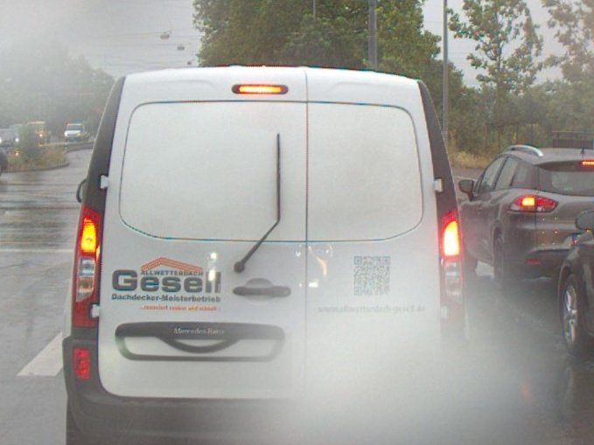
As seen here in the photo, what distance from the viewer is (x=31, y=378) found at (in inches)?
220

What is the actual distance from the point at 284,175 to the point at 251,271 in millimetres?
394

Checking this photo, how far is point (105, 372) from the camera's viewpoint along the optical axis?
5805 millimetres

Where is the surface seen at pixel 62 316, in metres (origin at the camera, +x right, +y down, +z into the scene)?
(-0.95, 0.36, 5.73)

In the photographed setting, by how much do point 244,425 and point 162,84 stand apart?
137 cm

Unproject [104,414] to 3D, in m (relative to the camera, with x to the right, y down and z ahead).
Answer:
(-0.78, 0.74, 5.75)

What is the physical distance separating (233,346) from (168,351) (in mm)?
263

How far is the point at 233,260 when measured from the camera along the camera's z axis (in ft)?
18.9

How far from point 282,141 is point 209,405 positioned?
106 centimetres

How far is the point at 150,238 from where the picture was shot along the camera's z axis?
5784 mm

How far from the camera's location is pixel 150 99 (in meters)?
5.80

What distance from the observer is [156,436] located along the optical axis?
18.6ft

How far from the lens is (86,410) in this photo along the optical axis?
572 centimetres

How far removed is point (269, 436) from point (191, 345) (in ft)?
1.58

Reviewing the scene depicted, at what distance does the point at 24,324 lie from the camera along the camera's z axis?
571 centimetres

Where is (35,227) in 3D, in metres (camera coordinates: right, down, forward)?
(-1.07, 0.02, 5.80)

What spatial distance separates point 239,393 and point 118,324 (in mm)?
561

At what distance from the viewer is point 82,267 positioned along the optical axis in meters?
5.80
